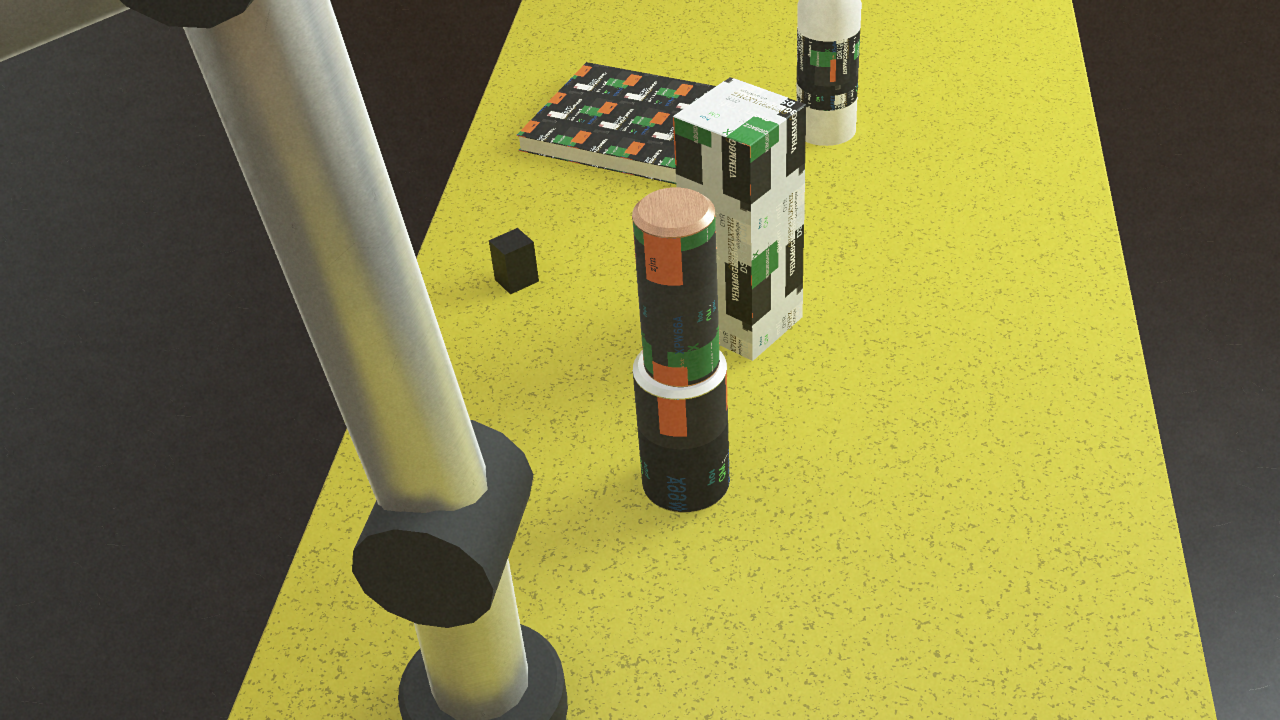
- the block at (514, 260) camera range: 1.26 m.
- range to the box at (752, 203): 1.08 m.
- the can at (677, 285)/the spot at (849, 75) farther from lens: The spot at (849, 75).
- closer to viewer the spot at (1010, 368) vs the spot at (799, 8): The spot at (1010, 368).
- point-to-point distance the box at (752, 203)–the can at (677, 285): 0.19 m.
